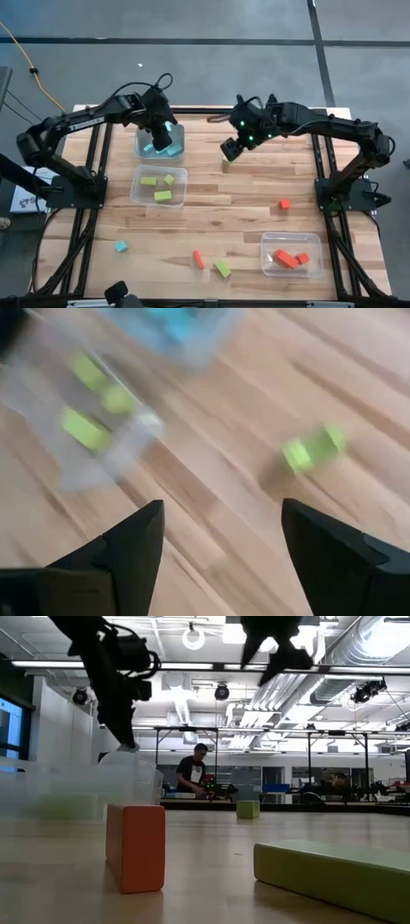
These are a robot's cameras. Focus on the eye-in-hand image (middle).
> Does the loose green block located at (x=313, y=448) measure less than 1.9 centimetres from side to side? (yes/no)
No
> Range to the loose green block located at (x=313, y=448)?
0.313 metres
